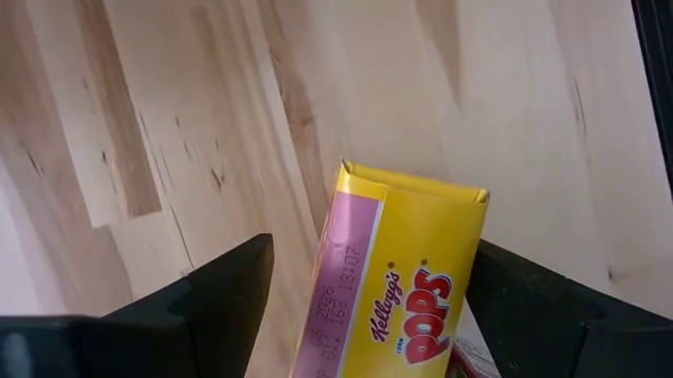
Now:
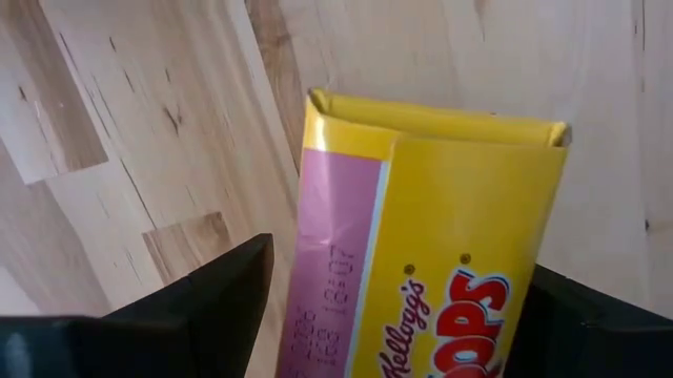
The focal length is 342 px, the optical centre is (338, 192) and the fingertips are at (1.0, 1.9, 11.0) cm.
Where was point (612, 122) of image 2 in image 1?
[569, 190]
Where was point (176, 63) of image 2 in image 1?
[224, 136]
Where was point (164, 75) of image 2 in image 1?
[214, 145]
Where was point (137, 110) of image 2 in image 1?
[190, 171]
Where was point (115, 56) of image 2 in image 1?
[178, 130]
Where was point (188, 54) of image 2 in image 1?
[234, 129]
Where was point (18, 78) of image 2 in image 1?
[103, 145]
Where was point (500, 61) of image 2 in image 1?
[475, 140]
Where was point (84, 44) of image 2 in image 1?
[157, 122]
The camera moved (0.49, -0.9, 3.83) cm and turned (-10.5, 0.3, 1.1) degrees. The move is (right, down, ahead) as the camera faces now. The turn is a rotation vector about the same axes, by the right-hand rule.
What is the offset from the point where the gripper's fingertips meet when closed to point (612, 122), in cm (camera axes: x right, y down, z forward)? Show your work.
Same point in image 1: (569, 190)
Lens distortion: small
Without the rotation = (569, 190) rotated by (10.5, -0.3, -1.1) degrees = (570, 122)
Parallax in x = 570 - 612 = -42 px
Pixels from centre = 570 - 338 = 232 px
Depth = (focal length * move right - pixels from centre * move ahead) / parallax = (342 * 0.49 - 232 * 3.83) / (-42) = (167.58 - 888.56) / (-42) = -720.98 / (-42) = 17.2 cm
Right of the camera ~ 14.0 cm
Down from the camera ~ -3.6 cm
From the fingertips = (right, down, depth) - fingertips = (14.0, -3.6, 17.2) - (1.0, 1.9, 11.0) = (13.0, -5.5, 6.2) cm
Would the fingertips close on that exact spot? no
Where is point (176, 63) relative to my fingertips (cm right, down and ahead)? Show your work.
Same point in image 1: (224, 136)
Lens distortion: small
Without the rotation = (224, 136) rotated by (10.5, -0.3, -1.1) degrees = (215, 71)
Parallax in x = 215 - 176 = 39 px
Pixels from centre = 215 - 338 = -123 px
Depth = (focal length * move right - pixels from centre * move ahead) / parallax = (342 * 0.49 - (-123) * 3.83) / 39 = (167.58 - (-471.09)) / 39 = 638.67 / 39 = 16.4 cm
Right of the camera ~ -7.9 cm
Down from the camera ~ -6.3 cm
From the fingertips = (right, down, depth) - fingertips = (-7.9, -6.3, 16.4) - (1.0, 1.9, 11.0) = (-8.9, -8.2, 5.4) cm
Would the fingertips close on that exact spot? no
